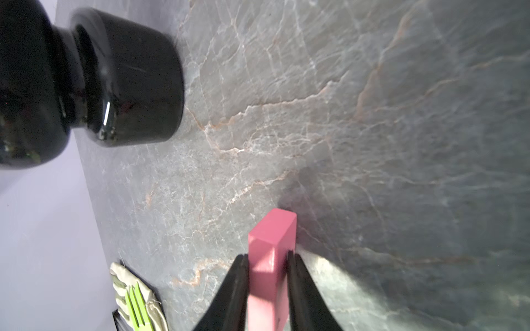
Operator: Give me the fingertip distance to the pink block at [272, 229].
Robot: 2.3 cm.
